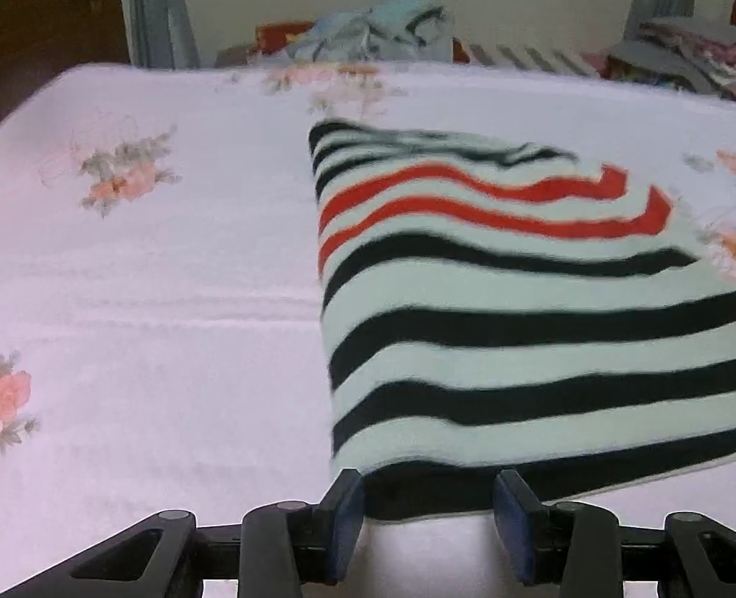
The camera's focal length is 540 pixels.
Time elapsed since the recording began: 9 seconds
Input: What depth does the camera see the floral bed sheet at <109, 304> at?
Output: About 29.3 cm
Input: distance from the floral bed sheet at <109, 304> to pixel <535, 254>?
Output: About 24.0 cm
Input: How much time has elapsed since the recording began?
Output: 9 seconds
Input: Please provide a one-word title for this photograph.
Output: Laundry
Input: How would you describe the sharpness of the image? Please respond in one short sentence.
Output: The image is somewhat soft and lacks fine detail.
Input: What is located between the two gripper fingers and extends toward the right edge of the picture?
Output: A folded striped cloth item
